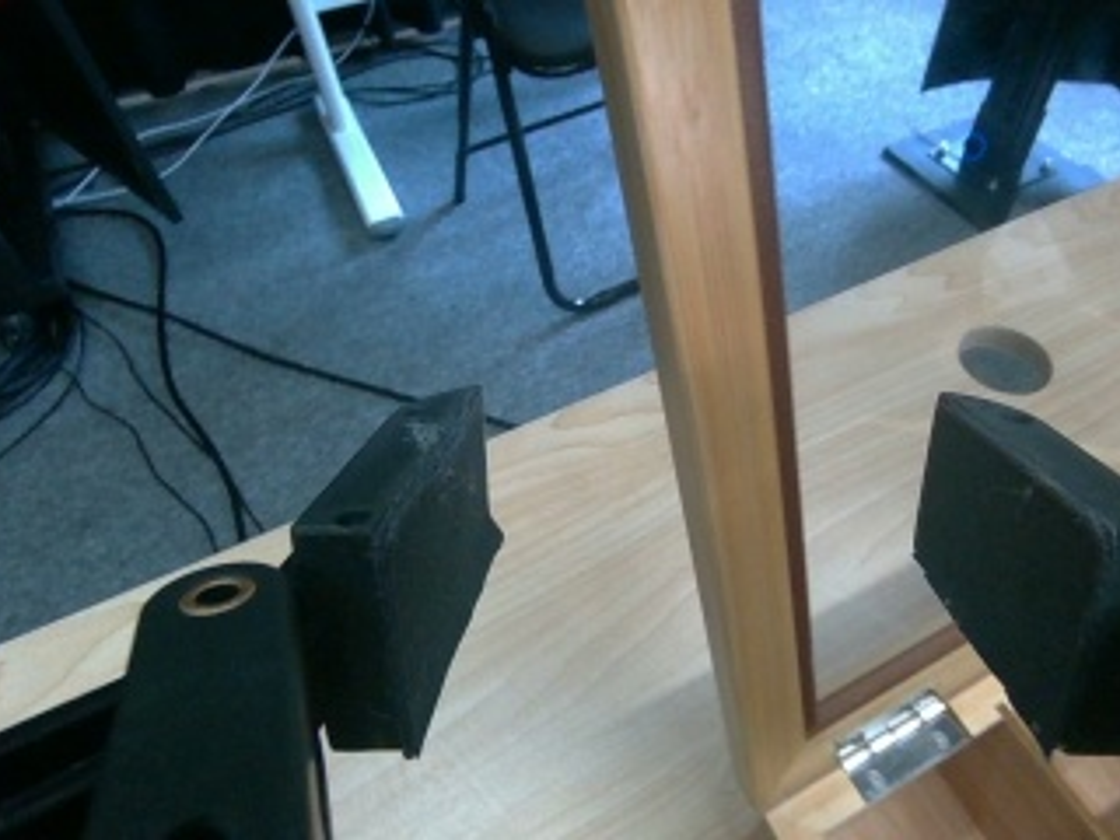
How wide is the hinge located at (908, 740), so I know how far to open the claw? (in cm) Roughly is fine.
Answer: About 2 centimetres
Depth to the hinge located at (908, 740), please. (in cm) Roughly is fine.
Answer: About 22 centimetres
